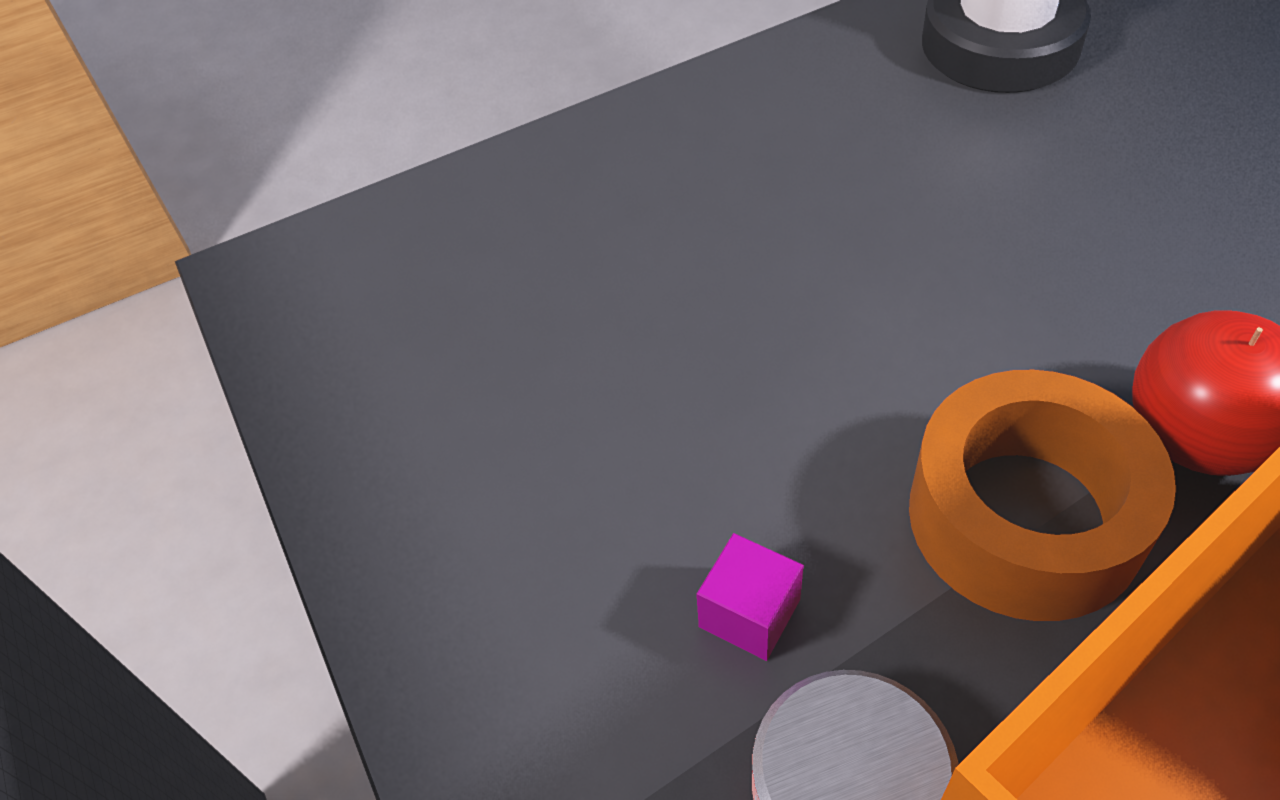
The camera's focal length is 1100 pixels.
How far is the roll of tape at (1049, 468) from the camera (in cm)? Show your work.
Real size ~ 12.3 cm
Edge pixels: (1001, 613), (1079, 378)
Apparent size = sqrt((1079 - 1001)**2 + (613 - 378)**2) = 248 px
Distance from the camera = focal length * real size / apparent size = 1100 * 12.3 / 248 = 54.6 cm
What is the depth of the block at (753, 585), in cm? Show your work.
Real size ~ 4.8 cm
Edge pixels: (726, 640), (771, 550)
Apparent size = sqrt((771 - 726)**2 + (640 - 550)**2) = 101 px
Distance from the camera = focal length * real size / apparent size = 1100 * 4.8 / 101 = 52.3 cm
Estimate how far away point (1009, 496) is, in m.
0.566
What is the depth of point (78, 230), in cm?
169.4
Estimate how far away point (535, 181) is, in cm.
73.9
